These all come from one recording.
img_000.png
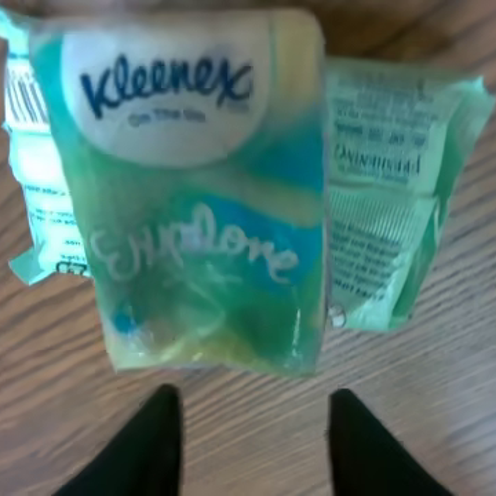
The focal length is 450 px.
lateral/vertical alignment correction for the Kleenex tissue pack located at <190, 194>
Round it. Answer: Centering the claw on the Kleenex tissue pack located at <190, 194> means moving it 1cm to the left and 4cm up.
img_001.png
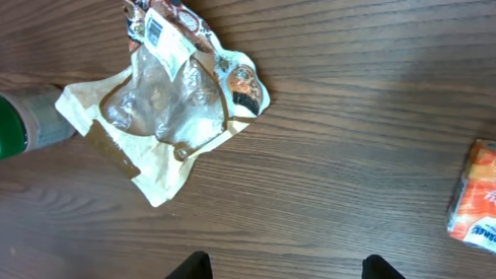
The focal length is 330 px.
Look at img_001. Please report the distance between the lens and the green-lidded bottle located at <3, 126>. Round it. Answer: The image puts the green-lidded bottle located at <3, 126> at a depth of 31cm.
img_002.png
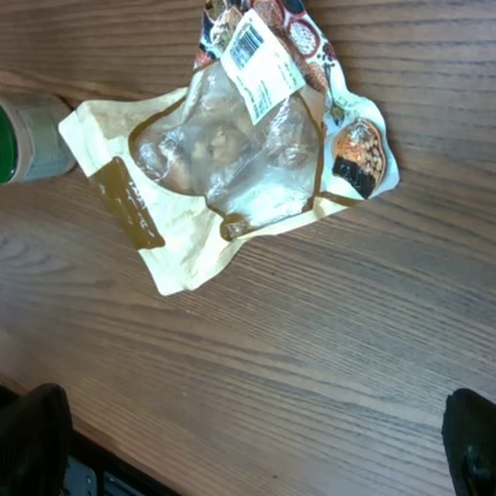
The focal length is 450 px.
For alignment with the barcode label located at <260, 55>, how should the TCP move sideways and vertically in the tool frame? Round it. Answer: To line the gripper up with the barcode label located at <260, 55>, it should move 0cm to the left and 6cm up.
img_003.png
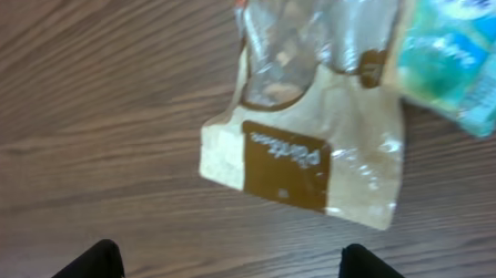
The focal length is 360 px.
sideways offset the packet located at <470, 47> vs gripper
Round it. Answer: The side offset from the fingertips to the packet located at <470, 47> works out to 13cm to the right.
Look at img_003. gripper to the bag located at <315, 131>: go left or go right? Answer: To center on the bag located at <315, 131>, the arm must translate right.
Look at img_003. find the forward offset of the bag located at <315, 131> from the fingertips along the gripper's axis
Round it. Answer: The approach-axis offset between the TCP and the bag located at <315, 131> is 15cm.
